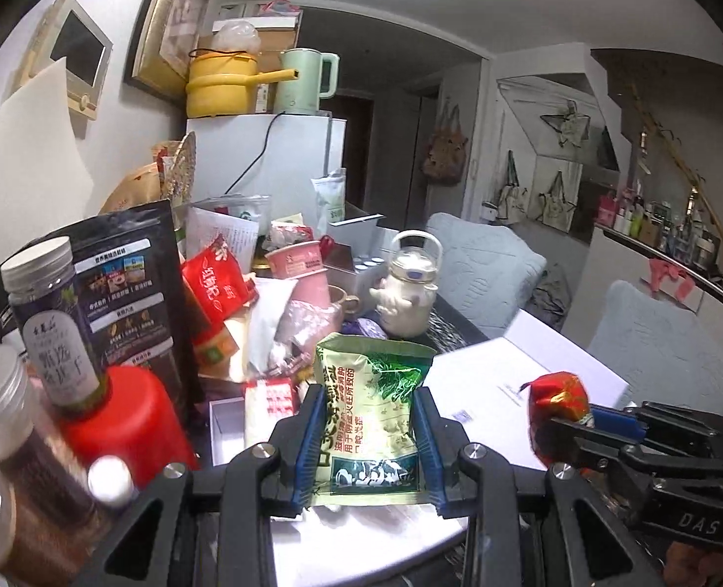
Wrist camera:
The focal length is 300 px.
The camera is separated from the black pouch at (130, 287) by 219mm.
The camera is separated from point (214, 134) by 748mm.
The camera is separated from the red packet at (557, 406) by 109mm.
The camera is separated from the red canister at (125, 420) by 147mm.
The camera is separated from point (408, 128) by 2970mm.
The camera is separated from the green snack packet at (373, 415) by 113mm.
